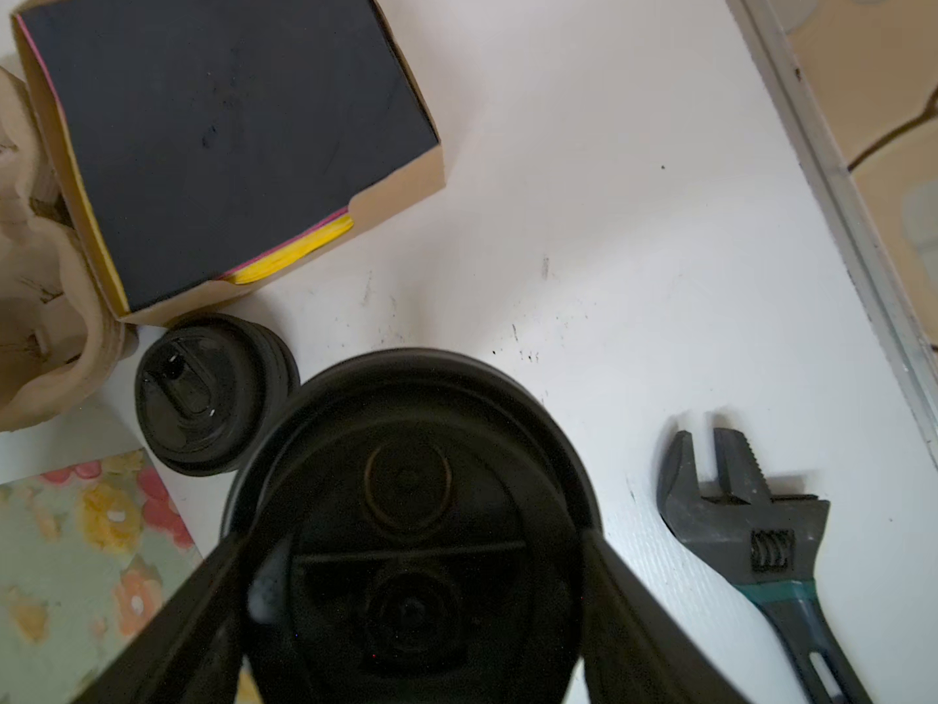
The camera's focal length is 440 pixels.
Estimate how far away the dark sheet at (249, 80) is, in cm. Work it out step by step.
Physical size ≈ 20.1 cm
Edges: (78, 164), (378, 18)
Apparent size = √((378 - 78)² + (164 - 18)²) = 334 px
Distance = focal length × physical size / apparent size = 440 × 20.1 / 334 = 26.5 cm
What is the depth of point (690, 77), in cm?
29.4
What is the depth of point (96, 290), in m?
0.25
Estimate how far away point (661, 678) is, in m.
0.06
